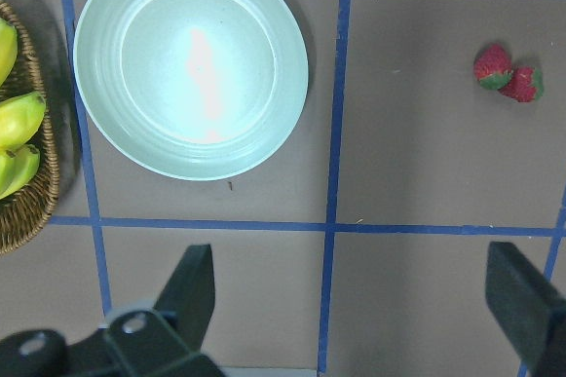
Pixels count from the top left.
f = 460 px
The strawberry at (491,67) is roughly 0.03 m across.
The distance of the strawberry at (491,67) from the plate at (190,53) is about 0.26 m.
